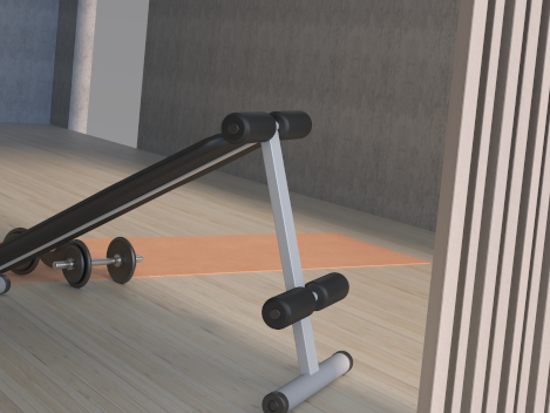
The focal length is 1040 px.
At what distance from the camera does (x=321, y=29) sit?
6.65 m

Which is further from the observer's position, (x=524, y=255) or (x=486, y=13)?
(x=524, y=255)

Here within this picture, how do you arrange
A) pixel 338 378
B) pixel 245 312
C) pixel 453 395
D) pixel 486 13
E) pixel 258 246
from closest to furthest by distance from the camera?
pixel 486 13 → pixel 453 395 → pixel 338 378 → pixel 245 312 → pixel 258 246

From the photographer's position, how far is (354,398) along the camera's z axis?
2.88 m

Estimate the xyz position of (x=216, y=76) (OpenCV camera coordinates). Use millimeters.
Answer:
(-437, -966, 7697)

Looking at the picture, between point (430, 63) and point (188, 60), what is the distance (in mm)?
2704

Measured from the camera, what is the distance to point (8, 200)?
5.50 meters

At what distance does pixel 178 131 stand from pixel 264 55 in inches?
50.3

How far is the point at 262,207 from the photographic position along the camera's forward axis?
614cm

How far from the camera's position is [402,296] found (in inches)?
164

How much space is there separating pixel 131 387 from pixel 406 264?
2.29 meters

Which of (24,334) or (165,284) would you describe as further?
(165,284)

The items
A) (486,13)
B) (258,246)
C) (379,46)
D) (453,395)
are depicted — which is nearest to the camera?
(486,13)

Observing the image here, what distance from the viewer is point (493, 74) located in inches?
47.8

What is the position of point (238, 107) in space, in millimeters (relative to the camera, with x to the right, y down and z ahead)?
(-262, -714, 7453)

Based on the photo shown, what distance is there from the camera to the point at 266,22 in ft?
23.5

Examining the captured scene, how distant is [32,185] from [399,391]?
11.9ft

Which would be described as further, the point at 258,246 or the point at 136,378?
the point at 258,246

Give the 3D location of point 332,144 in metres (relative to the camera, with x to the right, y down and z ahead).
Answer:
(0.36, -0.39, 6.58)

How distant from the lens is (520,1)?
4.00 ft

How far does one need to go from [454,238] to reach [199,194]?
5237 mm

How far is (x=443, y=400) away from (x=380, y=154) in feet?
16.4

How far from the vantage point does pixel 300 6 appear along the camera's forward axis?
22.4ft
